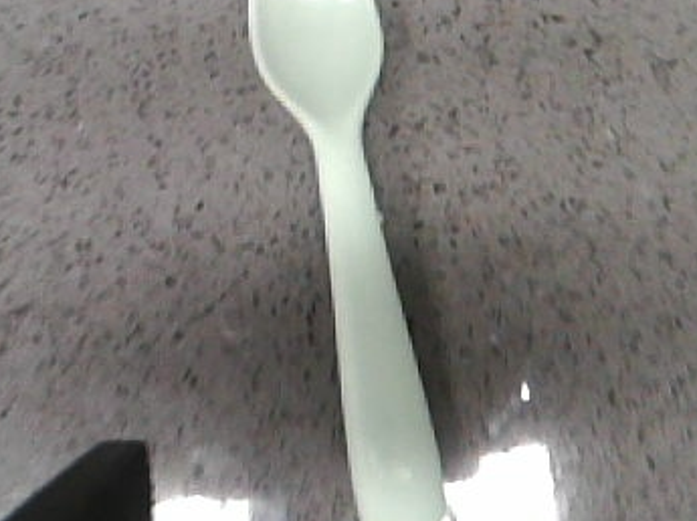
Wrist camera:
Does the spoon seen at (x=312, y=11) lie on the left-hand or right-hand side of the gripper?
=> left
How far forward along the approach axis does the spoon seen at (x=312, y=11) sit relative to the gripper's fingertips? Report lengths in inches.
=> Around 6 in forward.
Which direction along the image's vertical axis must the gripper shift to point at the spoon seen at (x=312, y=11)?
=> Up, as the camera sees it.
